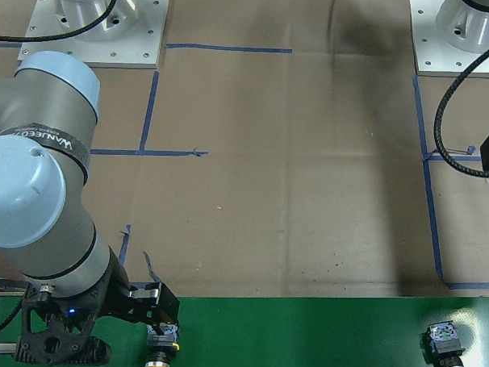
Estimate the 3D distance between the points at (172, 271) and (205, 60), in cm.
42.7
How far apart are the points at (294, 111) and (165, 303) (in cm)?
50.3
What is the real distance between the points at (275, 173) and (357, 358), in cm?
35.3
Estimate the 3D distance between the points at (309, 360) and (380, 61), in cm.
60.8
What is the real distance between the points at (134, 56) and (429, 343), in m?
0.742
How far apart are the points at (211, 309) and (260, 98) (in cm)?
43.1
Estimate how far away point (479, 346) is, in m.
0.752
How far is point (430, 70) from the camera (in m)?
1.077
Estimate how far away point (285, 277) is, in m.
0.860
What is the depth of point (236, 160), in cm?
96.4
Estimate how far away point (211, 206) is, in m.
0.914
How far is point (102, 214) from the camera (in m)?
0.901
